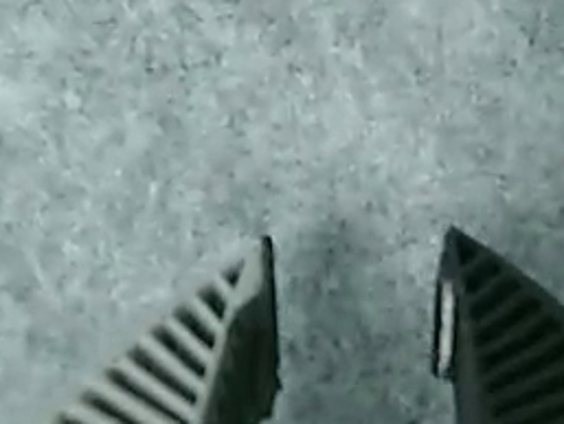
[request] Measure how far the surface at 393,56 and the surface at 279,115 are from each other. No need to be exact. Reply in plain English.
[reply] Roughly 0.02 meters in a straight line.
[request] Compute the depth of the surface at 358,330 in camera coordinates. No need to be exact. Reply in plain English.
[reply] The depth is 0.14 meters.
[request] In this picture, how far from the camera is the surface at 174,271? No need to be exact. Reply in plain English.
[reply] 0.14 meters.
